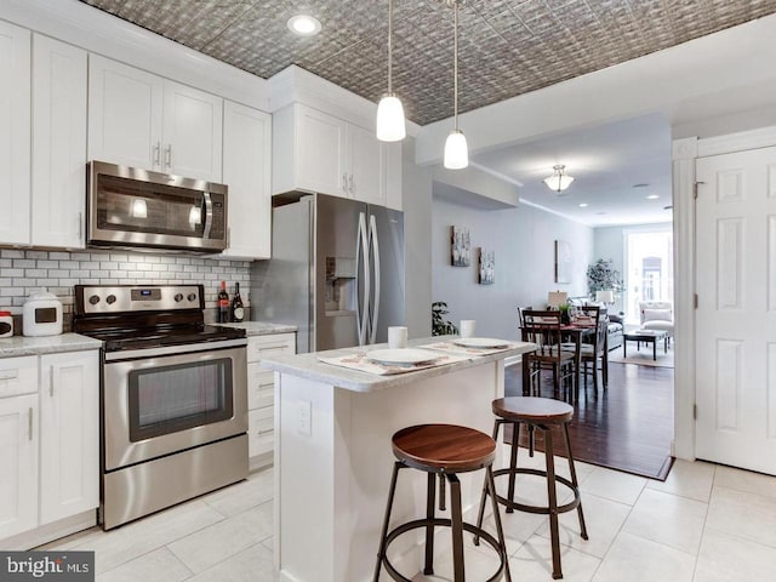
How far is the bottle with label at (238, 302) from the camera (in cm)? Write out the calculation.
Edge pixels: (237, 281), (238, 322)
Real span ~ 30.9 cm
Apparent span = sqrt((238 - 237)**2 + (322 - 281)**2) = 41 px
Focal length ~ 440 px
Depth = focal length * real span / apparent span = 440 * 30.9 / 41 = 331.6 cm
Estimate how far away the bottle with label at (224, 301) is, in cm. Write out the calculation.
Edge pixels: (223, 280), (223, 323)
Real span ~ 31.9 cm
Apparent span = 323 - 280 = 43 px
Depth = focal length * real span / apparent span = 440 * 31.9 / 43 = 326.4 cm
